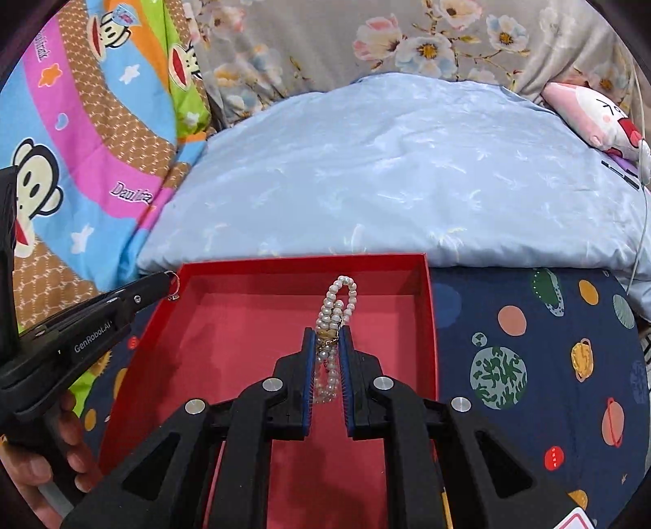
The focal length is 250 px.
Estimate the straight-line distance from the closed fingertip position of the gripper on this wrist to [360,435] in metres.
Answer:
0.066

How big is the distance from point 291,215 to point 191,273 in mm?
132

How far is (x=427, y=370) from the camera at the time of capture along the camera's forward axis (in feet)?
0.464

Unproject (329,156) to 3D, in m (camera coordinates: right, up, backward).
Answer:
(0.004, 0.189, -0.377)

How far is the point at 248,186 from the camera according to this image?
0.359 m

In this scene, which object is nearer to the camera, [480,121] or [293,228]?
[293,228]

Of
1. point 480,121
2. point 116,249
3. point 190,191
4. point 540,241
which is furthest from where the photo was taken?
point 480,121

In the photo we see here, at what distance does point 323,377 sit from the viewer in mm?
124

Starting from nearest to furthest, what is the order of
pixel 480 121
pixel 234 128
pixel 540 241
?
pixel 540 241
pixel 480 121
pixel 234 128

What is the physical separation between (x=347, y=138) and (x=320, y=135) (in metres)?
0.073

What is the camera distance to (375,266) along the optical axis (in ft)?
0.660

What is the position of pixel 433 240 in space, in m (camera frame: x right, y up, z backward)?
(0.096, 0.030, -0.212)

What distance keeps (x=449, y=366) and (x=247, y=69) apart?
107.8 cm

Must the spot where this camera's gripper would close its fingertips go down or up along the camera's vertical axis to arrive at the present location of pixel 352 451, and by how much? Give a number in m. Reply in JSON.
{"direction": "down", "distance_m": 0.085}

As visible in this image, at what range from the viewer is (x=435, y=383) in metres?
0.117

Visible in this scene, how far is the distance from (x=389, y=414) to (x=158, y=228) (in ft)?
1.417

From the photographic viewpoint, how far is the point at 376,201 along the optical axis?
0.267m

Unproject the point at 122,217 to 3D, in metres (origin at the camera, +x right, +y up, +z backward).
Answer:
(-0.369, 0.102, -0.336)

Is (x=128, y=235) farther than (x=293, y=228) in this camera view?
Yes

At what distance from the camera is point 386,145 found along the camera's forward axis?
37.0cm

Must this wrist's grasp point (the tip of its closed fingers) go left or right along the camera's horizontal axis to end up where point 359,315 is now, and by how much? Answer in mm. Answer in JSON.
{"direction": "right", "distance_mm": 27}

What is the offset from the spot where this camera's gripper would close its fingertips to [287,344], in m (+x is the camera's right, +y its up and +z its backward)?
(-0.036, -0.024, -0.081)

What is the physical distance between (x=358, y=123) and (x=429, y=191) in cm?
32.7

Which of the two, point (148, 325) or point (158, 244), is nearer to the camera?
point (148, 325)

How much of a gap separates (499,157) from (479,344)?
1.053 ft

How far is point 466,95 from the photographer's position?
558 mm

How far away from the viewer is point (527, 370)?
0.142 metres
